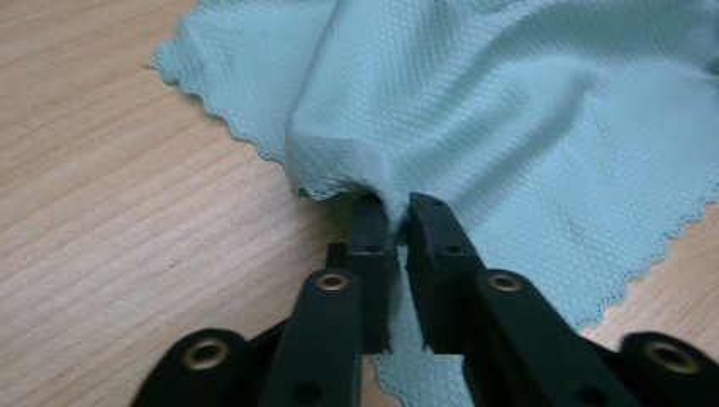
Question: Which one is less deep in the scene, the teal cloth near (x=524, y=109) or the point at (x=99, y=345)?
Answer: The point at (x=99, y=345).

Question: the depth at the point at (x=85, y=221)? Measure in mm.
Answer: 122 millimeters.

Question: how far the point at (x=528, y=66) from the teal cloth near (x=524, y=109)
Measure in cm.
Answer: 2.6 centimeters.

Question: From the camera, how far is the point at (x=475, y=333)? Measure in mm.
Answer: 69 millimeters.

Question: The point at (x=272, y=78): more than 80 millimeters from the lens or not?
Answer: Yes.

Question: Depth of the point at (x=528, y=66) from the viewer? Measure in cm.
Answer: 15.9 centimeters.

